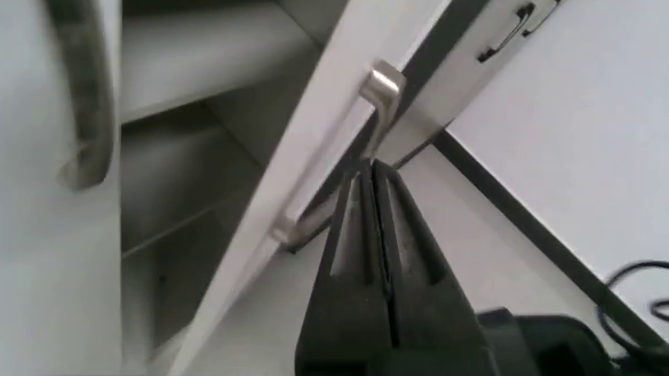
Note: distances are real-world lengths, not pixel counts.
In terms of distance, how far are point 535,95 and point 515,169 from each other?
221 mm

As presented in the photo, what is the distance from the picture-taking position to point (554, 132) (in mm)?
963

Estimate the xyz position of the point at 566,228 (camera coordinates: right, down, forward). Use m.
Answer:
(0.660, 0.114, 1.044)

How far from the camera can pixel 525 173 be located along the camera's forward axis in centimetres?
105.2

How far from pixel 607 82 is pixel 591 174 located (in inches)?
9.31

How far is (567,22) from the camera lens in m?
0.83

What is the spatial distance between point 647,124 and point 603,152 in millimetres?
110

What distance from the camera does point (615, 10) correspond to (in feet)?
2.54

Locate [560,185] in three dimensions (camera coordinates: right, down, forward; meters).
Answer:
(0.622, -0.006, 1.009)

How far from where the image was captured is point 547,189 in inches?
40.79

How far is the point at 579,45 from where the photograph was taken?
0.84 m

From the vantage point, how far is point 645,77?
799 millimetres

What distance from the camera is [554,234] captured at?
106.6 cm

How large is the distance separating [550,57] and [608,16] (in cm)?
13.3

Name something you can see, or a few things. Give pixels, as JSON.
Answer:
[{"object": "bare shelf", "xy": [193, 56]}]
